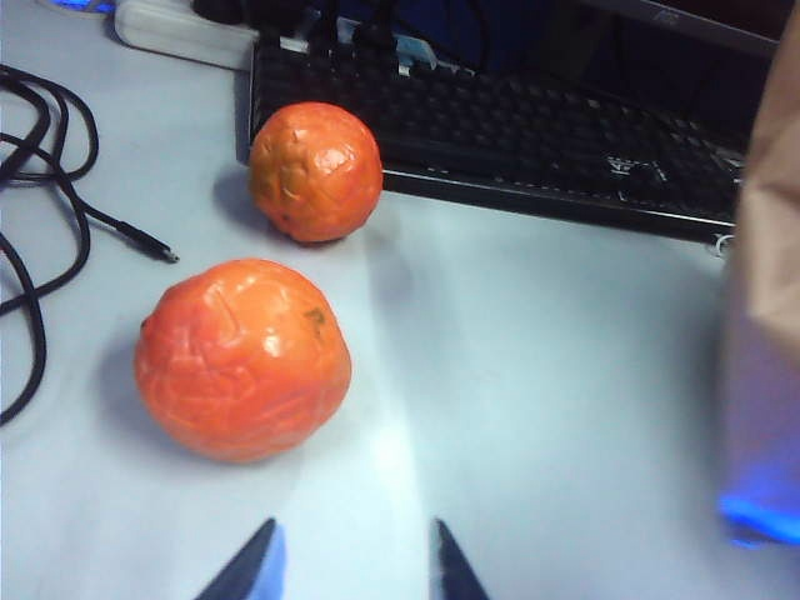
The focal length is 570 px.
Input: Would the gripper be described as being to the right of the white power strip at (188, 30)? True or false?
Output: true
Input: Which way do you shift the gripper sideways to widen the gap between it and the black keyboard at (525, 124)?
Output: left
Input: To place the black keyboard at (525, 124) at the white power strip at (188, 30), would a person move it down or up in the picture?
Output: up
